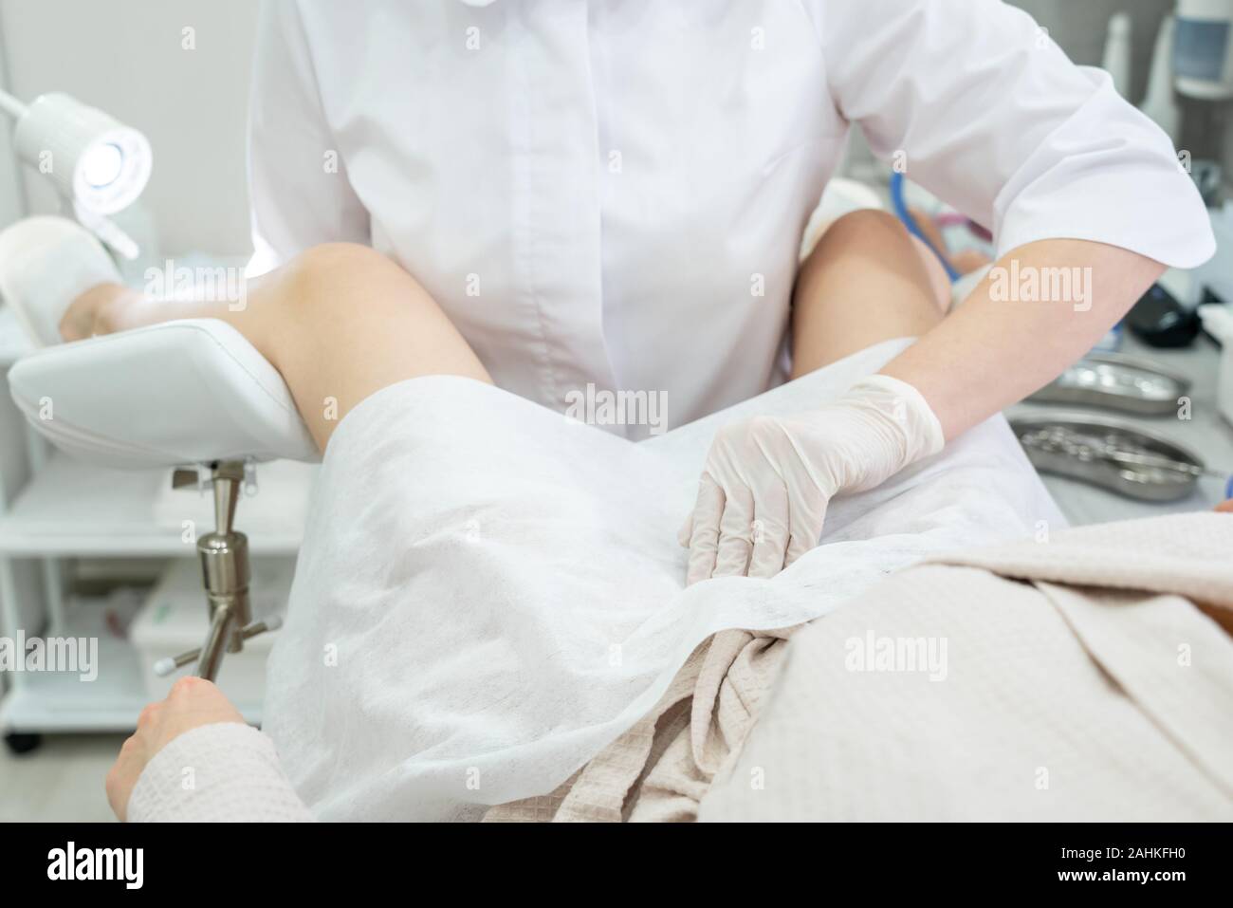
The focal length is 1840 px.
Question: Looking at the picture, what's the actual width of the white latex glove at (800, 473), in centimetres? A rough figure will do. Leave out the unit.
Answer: 10

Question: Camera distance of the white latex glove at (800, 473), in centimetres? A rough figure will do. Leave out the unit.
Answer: 151

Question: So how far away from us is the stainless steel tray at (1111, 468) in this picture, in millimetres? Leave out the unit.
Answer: 2265

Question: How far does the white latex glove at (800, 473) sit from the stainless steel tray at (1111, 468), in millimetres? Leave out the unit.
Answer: 882

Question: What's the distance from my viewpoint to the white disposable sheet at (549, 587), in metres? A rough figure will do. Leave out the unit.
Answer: 1.40

